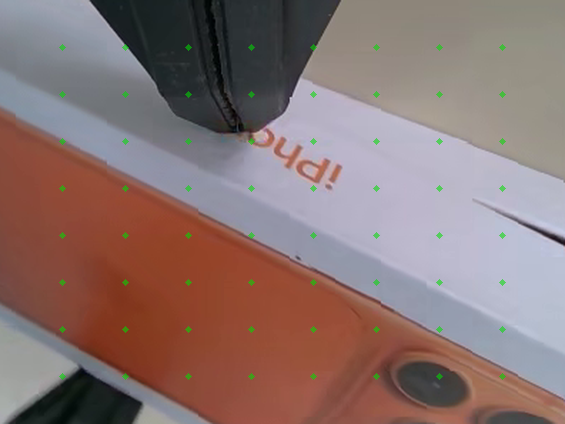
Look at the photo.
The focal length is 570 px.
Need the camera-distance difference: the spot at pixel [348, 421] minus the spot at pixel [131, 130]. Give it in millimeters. 29 mm
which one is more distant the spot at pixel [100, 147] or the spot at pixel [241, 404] the spot at pixel [241, 404]
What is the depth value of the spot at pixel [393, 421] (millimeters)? 116 mm
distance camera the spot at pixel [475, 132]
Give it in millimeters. 128 mm
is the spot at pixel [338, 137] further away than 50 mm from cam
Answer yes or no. yes
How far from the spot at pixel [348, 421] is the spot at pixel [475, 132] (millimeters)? 70 mm
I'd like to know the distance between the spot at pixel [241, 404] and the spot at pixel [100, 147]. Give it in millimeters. 72 mm
